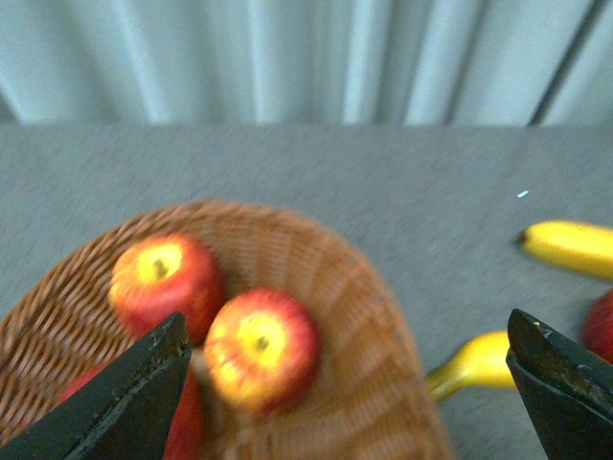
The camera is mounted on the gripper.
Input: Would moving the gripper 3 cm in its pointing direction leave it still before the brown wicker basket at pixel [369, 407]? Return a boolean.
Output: true
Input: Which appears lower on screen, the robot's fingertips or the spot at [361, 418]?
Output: In the image, the spot at [361, 418] appears lower than the robot's fingertips.
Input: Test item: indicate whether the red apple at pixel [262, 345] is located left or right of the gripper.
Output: Looks like left.
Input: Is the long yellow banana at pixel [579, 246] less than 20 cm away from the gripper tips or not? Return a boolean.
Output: false
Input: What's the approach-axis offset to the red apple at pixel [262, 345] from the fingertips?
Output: Estimated 7.2 cm.
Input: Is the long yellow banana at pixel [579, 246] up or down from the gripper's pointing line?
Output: In the gripper frame, pointing straight at the long yellow banana at pixel [579, 246] requires the gripper to move down.
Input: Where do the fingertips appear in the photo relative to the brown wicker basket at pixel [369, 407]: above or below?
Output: The fingertips appear above the brown wicker basket at pixel [369, 407] in the photo.
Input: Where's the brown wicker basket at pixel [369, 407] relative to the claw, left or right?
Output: It's right for the brown wicker basket at pixel [369, 407].
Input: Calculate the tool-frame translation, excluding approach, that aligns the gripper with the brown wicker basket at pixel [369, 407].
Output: To center the brown wicker basket at pixel [369, 407] on the tool axis, the gripper moves 2.8 cm to the right and 12.8 cm down.
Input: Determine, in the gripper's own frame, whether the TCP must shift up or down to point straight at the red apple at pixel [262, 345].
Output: For pointing at the red apple at pixel [262, 345], the required vertical shift in the gripper's frame is down.
